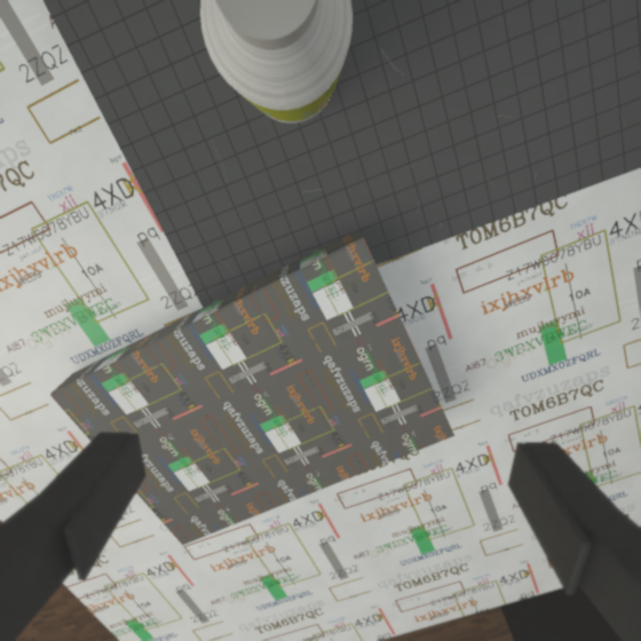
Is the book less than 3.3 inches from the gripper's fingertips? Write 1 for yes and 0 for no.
0
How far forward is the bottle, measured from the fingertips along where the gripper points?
3.2 inches
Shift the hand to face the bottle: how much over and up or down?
left 0.7 inches; up 3.8 inches
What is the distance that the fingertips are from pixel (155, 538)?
14.4 inches
